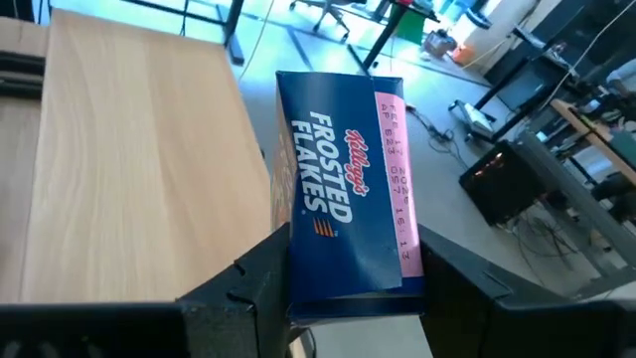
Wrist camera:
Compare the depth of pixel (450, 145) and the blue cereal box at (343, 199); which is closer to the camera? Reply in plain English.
Pixel (450, 145) and the blue cereal box at (343, 199) differ in depth, and the closer of them is the blue cereal box at (343, 199).
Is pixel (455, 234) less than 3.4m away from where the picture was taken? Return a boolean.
True
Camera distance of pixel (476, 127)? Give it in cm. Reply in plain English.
Pixel (476, 127) lies at roughly 330.0cm from the camera.
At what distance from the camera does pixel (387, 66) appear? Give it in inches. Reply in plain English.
Pixel (387, 66) has a depth from the camera of 140.7in.
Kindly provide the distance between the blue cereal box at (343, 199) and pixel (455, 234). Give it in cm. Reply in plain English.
The blue cereal box at (343, 199) and pixel (455, 234) sit about 233.6cm from each other.
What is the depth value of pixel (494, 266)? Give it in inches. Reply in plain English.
The camera is separated from pixel (494, 266) by 2.8in.
